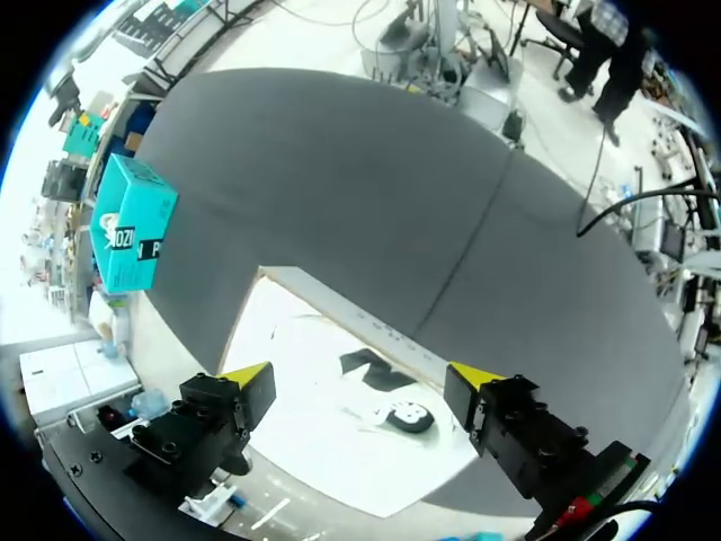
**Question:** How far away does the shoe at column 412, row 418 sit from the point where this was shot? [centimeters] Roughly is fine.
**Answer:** Approximately 24 cm.

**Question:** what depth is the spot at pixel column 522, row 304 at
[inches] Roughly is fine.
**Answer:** I'd estimate 12 in.

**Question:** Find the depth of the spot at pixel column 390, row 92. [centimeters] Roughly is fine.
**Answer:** It's 34 cm away.

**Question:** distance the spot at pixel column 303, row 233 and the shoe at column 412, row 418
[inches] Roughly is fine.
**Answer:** Around 12 in.

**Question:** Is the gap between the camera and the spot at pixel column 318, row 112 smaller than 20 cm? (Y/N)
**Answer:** N

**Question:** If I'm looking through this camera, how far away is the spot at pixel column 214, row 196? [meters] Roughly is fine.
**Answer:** It's 0.41 m away.

